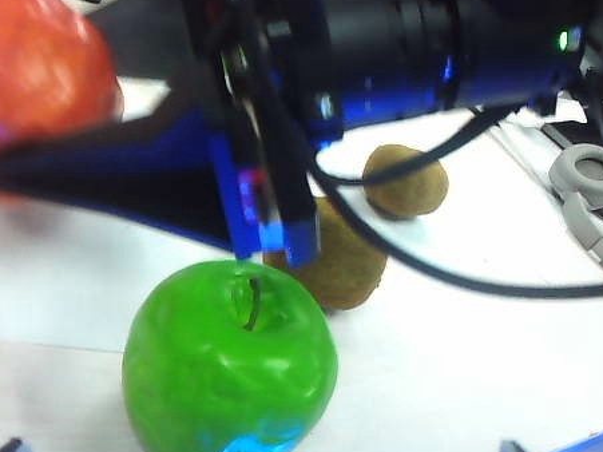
please estimate depth for pixel (206, 427)
Report lengths in centimeters.

Close to 20.6cm.

How far does the camera sit from pixel (318, 353) (centimeters)?

About 22.9cm from the camera.

how far away is pixel (40, 356) from the camera in this shot
Report lengths in centimeters.

I'd estimate 25.2cm.

